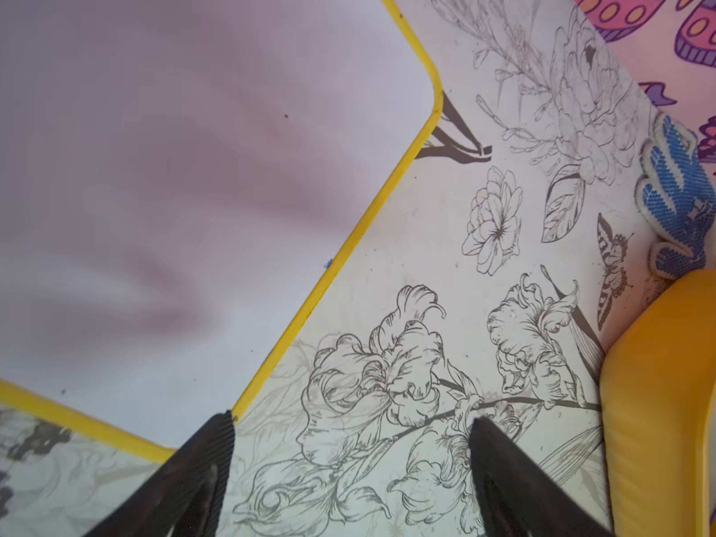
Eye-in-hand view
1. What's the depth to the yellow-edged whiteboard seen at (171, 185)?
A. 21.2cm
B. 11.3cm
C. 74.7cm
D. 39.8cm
B
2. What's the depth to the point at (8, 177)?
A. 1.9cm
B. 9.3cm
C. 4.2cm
B
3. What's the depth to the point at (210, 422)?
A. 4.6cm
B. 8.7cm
B
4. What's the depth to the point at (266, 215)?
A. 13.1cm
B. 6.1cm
A
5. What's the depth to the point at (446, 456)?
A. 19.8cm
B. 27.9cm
A
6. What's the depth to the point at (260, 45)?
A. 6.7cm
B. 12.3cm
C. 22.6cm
B
